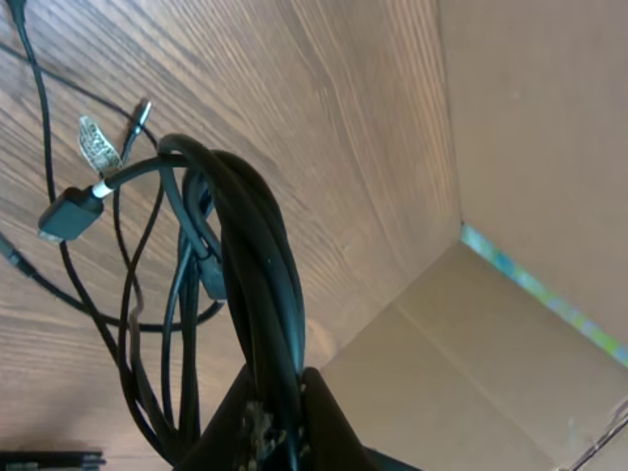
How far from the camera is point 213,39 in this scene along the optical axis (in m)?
0.35

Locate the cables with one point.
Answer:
[259,249]

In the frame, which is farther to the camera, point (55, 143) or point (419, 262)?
point (419, 262)

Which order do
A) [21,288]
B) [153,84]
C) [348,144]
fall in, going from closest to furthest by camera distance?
1. [153,84]
2. [21,288]
3. [348,144]

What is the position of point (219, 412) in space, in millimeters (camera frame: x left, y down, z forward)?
(16, 29, 69)

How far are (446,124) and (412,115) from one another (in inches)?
3.87

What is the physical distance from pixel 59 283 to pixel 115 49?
233 mm

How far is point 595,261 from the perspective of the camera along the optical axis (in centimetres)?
64.2

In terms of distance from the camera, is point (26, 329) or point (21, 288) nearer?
point (21, 288)

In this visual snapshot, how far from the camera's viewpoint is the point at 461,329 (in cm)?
92.9

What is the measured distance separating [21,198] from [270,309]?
1.103 feet

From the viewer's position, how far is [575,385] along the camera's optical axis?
2.707 ft

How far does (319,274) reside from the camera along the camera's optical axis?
70.9 cm

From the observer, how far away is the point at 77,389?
0.51 metres

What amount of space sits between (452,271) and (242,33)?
771mm

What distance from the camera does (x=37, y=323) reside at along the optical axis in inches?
16.32

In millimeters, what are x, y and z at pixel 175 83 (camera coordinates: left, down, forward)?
(117, -129, 353)

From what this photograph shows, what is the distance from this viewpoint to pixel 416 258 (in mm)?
924
